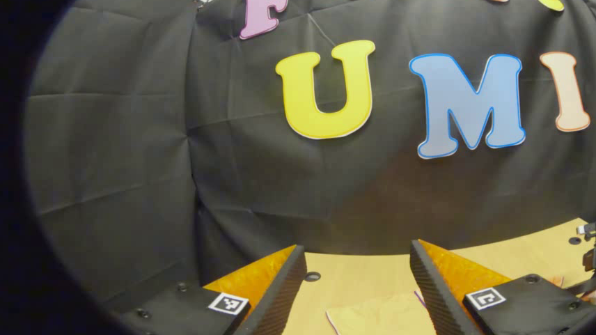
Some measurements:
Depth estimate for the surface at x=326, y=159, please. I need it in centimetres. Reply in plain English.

In this image, the depth of the surface at x=326, y=159 is roughly 69.6 centimetres.

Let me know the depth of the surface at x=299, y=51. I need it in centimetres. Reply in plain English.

Along the camera's viewing axis, the surface at x=299, y=51 is 67.1 centimetres out.

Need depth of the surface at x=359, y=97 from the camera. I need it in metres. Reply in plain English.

The surface at x=359, y=97 is at a depth of 0.613 metres.

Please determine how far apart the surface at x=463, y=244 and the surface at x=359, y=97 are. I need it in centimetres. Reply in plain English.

Going straight from the surface at x=463, y=244 to the surface at x=359, y=97 covers 64.8 centimetres.

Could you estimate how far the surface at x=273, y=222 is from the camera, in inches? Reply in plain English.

Measured from the camera, the surface at x=273, y=222 is 33.1 inches away.

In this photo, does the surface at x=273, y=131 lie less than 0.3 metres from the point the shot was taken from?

no

